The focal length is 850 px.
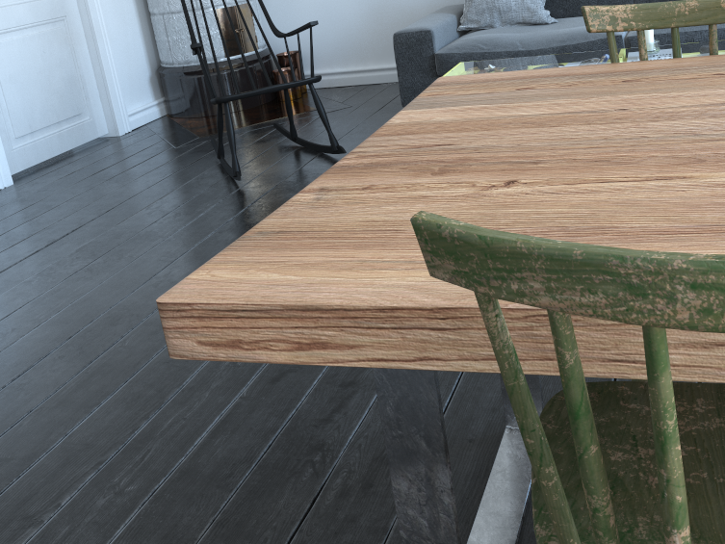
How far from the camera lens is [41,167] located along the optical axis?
479 cm

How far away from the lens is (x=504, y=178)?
1015mm

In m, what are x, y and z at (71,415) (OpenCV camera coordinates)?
(-0.70, 0.34, 2.14)

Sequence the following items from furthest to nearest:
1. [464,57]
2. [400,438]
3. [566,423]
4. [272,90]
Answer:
[464,57] → [272,90] → [400,438] → [566,423]

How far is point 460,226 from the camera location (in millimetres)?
580

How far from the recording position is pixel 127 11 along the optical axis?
534 centimetres

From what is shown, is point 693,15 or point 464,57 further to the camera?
point 464,57

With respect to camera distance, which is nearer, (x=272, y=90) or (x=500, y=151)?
(x=500, y=151)

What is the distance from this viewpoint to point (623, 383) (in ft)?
3.49

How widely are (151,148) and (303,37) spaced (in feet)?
4.98

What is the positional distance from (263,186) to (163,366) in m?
1.58

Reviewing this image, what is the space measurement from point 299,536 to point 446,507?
1.78ft

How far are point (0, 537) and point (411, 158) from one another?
1.17 meters

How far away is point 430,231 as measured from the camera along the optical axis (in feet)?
1.94

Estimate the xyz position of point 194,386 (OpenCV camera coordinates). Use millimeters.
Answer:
(-415, 280, 2173)

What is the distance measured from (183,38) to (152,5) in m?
0.31

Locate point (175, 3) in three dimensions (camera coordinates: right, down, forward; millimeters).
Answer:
(-1172, -1678, 5206)

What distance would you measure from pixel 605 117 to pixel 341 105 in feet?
13.3

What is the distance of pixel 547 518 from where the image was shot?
0.87 metres

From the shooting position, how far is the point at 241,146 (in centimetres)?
452

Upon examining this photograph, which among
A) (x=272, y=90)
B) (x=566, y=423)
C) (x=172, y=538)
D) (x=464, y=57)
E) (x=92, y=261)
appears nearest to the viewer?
(x=566, y=423)

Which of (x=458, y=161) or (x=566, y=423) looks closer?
(x=566, y=423)

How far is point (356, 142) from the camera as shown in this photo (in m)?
4.24
